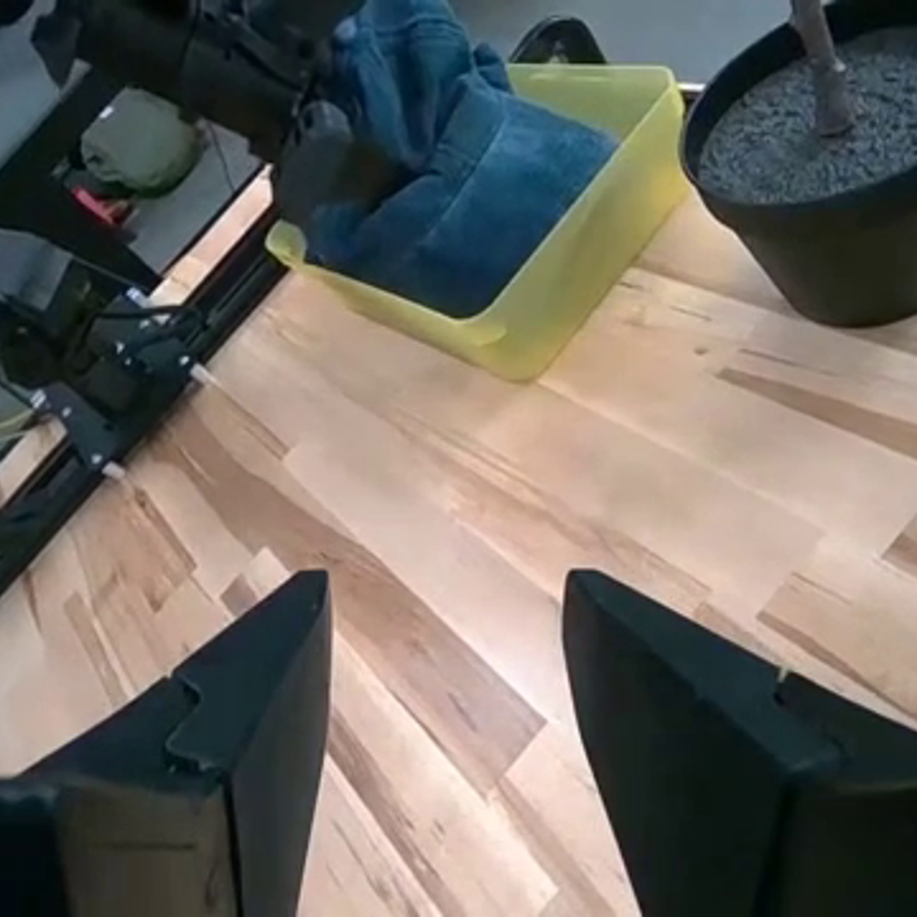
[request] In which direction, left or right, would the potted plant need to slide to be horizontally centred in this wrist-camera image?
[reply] Left.
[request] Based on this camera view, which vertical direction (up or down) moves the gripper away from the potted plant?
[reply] Down.
